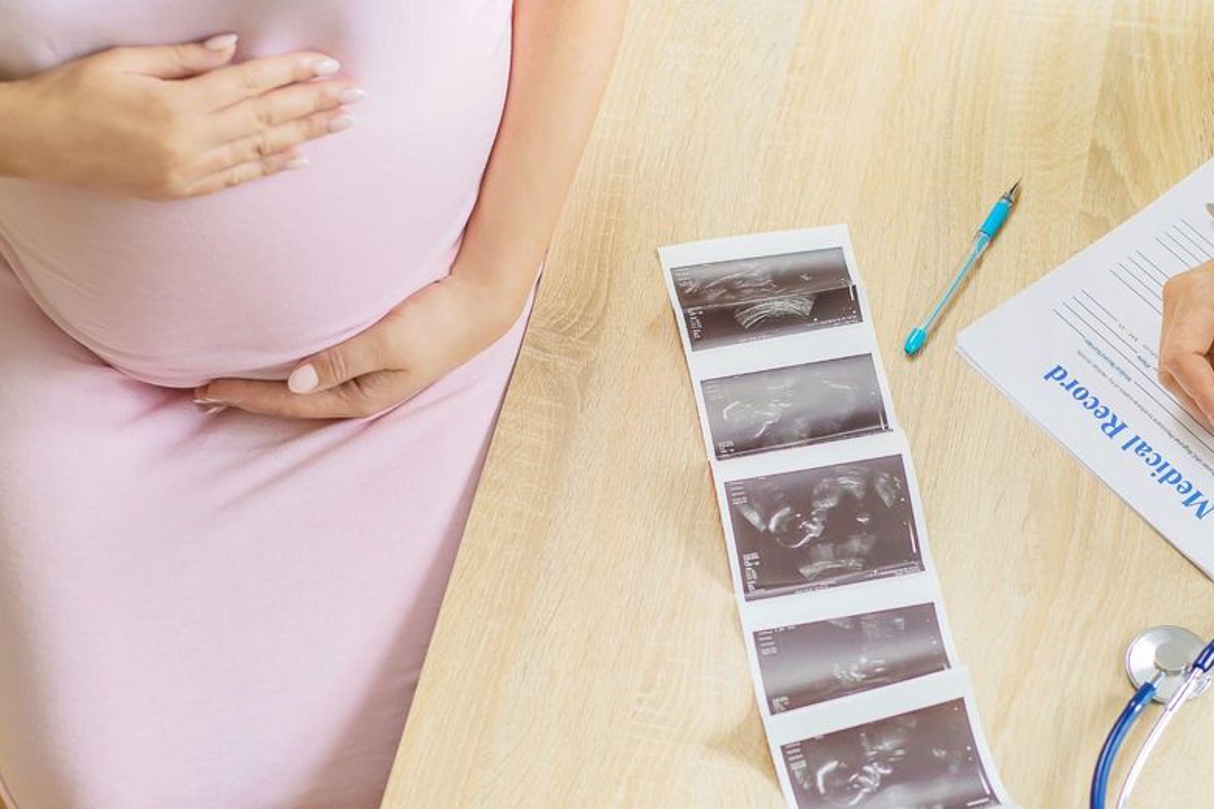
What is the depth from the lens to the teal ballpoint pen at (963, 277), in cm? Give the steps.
Edge pixels: (1020, 182), (905, 355)
Actual size across the line of sight ≈ 17.5 cm
Apparent size = sqrt((1020 - 905)^2 + (355 - 182)^2) = 208 px
Focal length ≈ 1310 px
Distance from the camera = focal length * actual size / apparent size = 1310 * 17.5 / 208 = 110.2 cm
